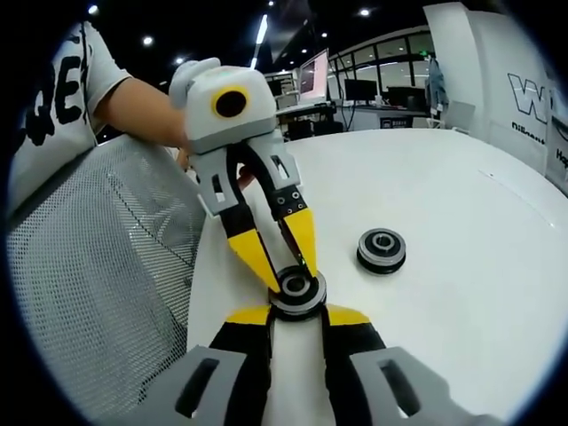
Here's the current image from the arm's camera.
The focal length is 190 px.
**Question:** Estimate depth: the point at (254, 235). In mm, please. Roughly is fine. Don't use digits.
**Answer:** One hundred twenty-five millimetres.

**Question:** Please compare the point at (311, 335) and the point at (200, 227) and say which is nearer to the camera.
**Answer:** The point at (311, 335).

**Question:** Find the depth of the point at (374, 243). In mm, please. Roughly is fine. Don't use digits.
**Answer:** One hundred forty-two millimetres.

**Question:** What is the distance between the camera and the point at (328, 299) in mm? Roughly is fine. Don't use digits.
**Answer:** One hundred thirty millimetres.

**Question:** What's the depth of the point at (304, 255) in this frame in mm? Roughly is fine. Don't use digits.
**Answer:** One hundred twenty-seven millimetres.

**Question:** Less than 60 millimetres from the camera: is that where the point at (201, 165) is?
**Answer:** Nope.

